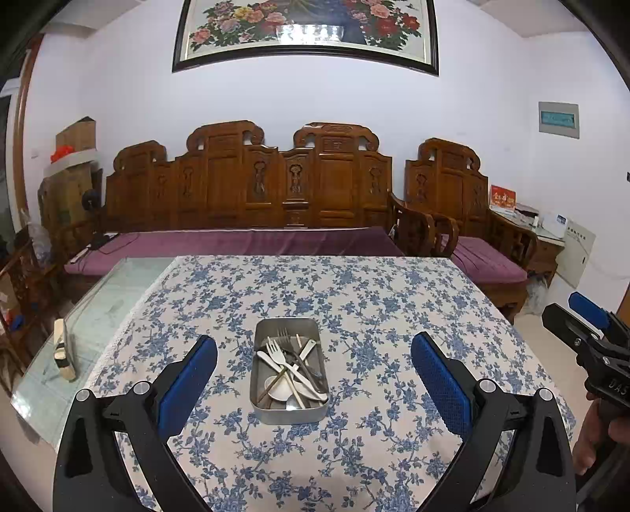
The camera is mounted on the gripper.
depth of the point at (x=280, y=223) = 1.435 metres.
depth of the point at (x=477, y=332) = 0.509 metres.
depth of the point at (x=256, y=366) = 0.405 metres.
